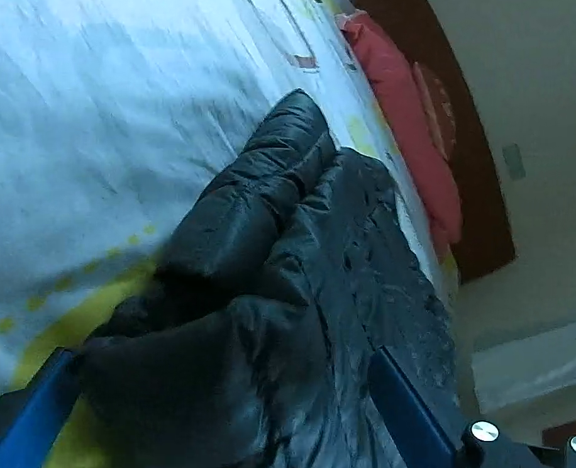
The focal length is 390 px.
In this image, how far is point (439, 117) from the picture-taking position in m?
1.31

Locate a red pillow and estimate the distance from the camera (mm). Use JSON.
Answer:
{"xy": [409, 119], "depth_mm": 1232}

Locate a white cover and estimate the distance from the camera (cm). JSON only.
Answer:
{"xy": [6, 125], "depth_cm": 9.3}

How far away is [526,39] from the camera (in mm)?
1423

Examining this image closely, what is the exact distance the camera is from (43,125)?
0.348 ft

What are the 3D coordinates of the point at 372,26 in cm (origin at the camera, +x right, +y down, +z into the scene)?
(34.3, -77.5, 128.7)

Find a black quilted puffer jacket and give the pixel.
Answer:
(289,320)

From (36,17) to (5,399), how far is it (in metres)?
0.14

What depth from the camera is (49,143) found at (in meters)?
0.11

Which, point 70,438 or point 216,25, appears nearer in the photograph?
point 70,438

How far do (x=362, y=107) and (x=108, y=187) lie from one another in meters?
0.78

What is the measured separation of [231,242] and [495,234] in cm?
192.9

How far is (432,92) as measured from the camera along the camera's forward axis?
4.243 ft

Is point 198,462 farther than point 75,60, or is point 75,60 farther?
point 75,60

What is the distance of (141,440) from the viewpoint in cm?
9.7

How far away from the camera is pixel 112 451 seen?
97 mm

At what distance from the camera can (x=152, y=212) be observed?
14.4 centimetres

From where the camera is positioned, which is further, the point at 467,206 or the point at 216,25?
the point at 467,206

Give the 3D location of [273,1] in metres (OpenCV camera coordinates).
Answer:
(-0.008, -0.331, 0.482)

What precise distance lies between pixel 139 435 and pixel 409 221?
0.81 metres
